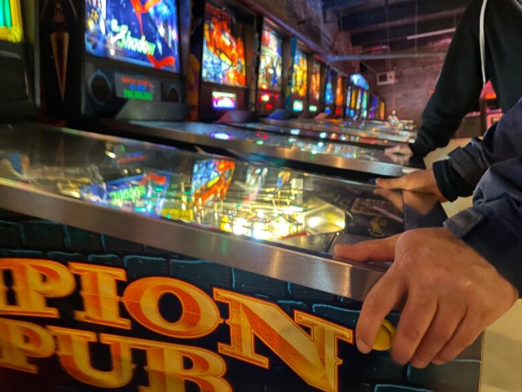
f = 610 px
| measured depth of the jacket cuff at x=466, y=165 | 1.49 m |
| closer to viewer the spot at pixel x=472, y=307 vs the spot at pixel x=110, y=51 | the spot at pixel x=472, y=307 |
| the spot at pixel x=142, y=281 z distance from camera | 1.21 m |
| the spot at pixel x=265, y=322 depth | 1.14 m |
